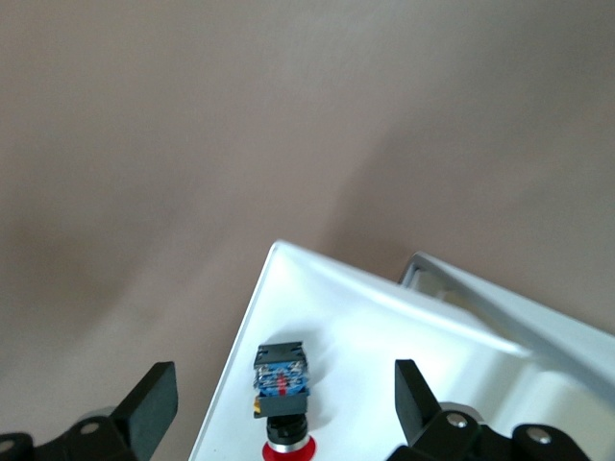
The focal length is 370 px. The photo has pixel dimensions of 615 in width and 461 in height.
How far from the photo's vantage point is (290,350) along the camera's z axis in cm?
26.9

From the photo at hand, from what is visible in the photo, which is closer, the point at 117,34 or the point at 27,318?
the point at 117,34

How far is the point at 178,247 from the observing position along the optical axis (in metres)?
0.40

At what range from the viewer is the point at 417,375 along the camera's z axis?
0.437ft

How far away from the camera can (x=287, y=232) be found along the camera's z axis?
40.4 cm

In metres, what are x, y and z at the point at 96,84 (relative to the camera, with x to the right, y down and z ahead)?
(-0.213, -0.147, 0.368)

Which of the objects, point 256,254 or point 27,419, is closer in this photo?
point 256,254

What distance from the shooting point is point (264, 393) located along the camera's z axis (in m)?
0.25

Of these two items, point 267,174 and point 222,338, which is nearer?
point 267,174

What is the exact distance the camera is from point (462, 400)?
0.29 metres

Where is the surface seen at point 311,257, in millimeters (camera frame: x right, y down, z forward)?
(1, 18, 257)

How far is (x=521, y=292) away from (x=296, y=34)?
1.236 feet

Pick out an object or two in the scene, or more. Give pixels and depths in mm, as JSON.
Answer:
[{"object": "drawer floor", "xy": [405, 336], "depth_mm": 279}, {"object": "button", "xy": [282, 383], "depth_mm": 247}]

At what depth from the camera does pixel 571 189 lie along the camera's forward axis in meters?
0.41

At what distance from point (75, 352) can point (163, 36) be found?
35.8cm

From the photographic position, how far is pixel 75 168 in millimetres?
383

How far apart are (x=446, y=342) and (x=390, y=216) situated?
0.16m

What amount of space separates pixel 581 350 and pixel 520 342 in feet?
0.11
